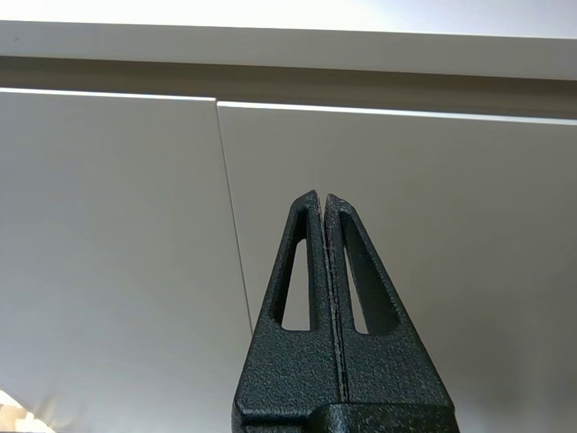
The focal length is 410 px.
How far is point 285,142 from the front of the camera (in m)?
0.29

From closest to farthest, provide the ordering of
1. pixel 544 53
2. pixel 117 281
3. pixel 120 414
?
pixel 544 53, pixel 117 281, pixel 120 414

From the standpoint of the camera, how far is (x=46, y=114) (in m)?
0.30

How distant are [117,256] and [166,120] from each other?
0.18 m

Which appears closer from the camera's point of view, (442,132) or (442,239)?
(442,132)

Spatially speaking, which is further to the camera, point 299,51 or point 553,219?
point 553,219

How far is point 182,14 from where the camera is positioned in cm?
26.0

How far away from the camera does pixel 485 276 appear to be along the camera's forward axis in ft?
1.18

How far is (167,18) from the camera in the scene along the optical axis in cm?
25.7

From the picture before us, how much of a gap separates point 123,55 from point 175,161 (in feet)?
0.26

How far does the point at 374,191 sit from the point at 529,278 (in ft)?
0.55

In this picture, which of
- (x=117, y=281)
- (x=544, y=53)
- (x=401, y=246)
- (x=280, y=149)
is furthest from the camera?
(x=117, y=281)

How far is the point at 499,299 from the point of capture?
1.242ft

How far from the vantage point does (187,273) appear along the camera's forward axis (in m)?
0.41

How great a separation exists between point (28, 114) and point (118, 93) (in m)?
0.08

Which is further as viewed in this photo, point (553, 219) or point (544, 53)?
point (553, 219)

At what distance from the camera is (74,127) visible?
0.30 m

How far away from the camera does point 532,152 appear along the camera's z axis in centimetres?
27.1

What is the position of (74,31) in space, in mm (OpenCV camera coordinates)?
(-137, -119, 264)

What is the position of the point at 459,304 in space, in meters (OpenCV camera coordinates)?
(0.163, 0.084, 0.391)

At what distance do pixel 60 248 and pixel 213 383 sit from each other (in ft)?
0.99

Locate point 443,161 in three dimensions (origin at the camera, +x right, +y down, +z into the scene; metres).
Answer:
(0.107, -0.038, 0.284)

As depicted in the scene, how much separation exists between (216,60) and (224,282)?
0.23 metres
